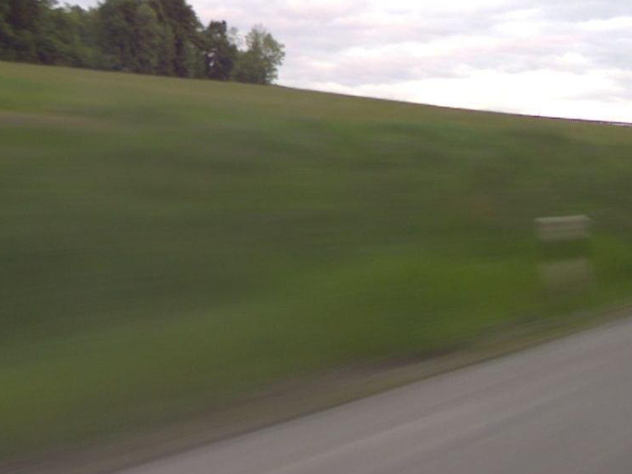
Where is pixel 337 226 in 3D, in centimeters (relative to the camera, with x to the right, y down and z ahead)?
(22, -13, 1041)

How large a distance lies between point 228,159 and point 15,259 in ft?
16.2

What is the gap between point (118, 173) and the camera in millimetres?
9349

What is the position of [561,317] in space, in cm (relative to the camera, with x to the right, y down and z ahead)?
(230, 73, 896)

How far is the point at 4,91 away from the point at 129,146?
12069 millimetres

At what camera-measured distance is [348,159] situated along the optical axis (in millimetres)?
13812

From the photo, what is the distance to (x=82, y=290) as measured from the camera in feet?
22.5

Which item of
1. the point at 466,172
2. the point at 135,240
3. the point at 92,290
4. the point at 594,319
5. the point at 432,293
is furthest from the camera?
the point at 466,172

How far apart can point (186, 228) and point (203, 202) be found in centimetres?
113

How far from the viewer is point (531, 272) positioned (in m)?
10.1

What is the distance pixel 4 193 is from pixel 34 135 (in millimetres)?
2030

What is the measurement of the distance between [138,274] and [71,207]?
1.14m

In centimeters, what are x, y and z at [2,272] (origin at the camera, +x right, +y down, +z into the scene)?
(-258, 30, 666)

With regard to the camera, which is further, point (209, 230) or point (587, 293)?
point (587, 293)

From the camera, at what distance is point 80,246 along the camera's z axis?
7394 millimetres

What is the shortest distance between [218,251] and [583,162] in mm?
13812

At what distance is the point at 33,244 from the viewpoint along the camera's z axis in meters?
6.86

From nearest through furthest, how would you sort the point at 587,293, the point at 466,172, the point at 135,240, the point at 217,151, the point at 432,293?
the point at 135,240, the point at 432,293, the point at 587,293, the point at 217,151, the point at 466,172

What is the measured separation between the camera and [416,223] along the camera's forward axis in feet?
37.6

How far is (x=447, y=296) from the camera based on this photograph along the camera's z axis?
28.2ft

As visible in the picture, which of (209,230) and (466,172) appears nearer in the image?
(209,230)

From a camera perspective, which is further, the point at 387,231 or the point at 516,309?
the point at 387,231

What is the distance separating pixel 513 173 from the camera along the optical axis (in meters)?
16.5
